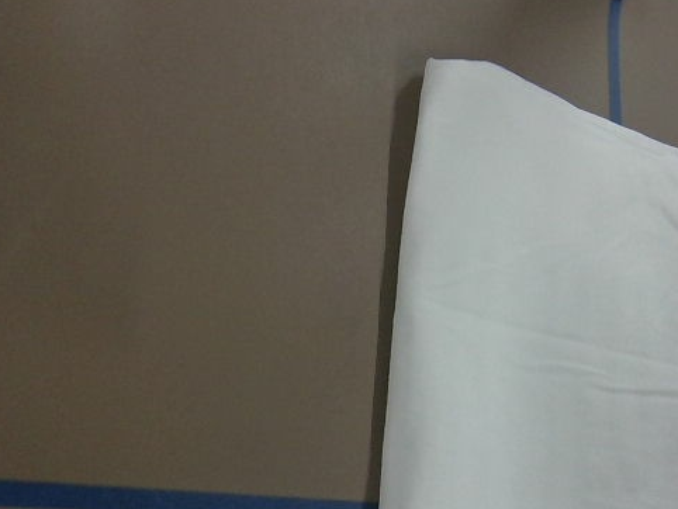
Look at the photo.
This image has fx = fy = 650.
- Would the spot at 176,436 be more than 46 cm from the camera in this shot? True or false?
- False.
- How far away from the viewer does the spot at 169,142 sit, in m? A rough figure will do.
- I'd estimate 0.30 m.
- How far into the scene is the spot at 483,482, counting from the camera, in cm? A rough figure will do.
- Maybe 32 cm.
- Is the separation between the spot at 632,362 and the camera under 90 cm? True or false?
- True.
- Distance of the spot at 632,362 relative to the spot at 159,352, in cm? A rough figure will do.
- It's about 27 cm.
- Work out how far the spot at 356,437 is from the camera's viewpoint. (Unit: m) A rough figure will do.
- 0.30 m, roughly.
